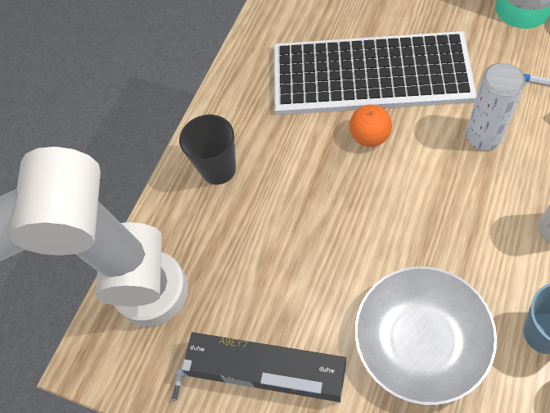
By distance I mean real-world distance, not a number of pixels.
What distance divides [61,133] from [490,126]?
1.514 metres

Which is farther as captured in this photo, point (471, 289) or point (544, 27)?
point (544, 27)

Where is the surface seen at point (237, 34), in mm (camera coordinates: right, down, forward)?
(-61, -282, 1008)

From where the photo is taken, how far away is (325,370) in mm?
710

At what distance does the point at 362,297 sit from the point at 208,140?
309 millimetres

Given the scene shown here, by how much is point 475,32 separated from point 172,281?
23.99 inches

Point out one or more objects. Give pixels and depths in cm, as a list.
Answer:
- bolt [178,383]: 75.0 cm
- keyboard [372,73]: 92.3 cm

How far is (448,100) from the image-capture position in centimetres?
89.5

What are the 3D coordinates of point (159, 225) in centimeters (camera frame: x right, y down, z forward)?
(-16.1, 2.7, 86.2)

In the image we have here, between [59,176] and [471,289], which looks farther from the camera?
[471,289]

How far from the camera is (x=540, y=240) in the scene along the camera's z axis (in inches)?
31.20

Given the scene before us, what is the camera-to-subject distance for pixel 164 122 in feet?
6.397

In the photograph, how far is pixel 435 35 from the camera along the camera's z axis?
3.111ft

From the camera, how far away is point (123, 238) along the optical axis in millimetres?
658

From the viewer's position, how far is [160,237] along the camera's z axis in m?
0.741

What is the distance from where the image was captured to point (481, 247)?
797mm

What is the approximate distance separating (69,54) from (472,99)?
161.3cm
